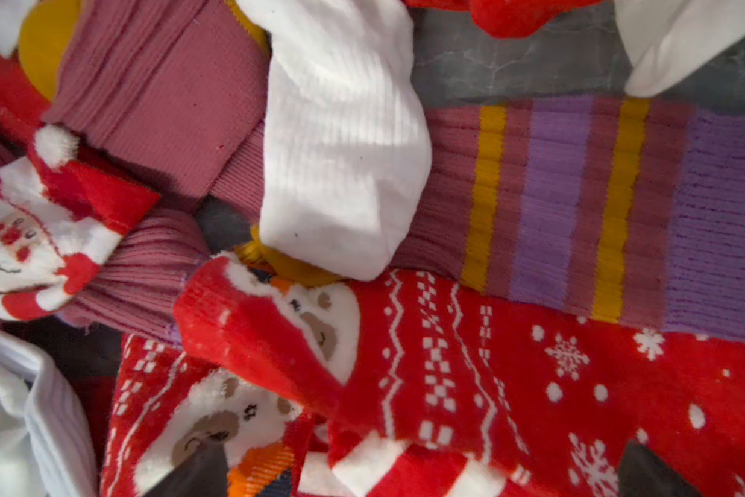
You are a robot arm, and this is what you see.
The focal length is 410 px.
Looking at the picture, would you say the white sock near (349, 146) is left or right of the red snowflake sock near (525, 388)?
Left.
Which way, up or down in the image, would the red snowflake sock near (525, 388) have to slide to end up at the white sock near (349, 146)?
Up.
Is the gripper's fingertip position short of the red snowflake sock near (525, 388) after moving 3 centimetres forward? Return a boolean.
True
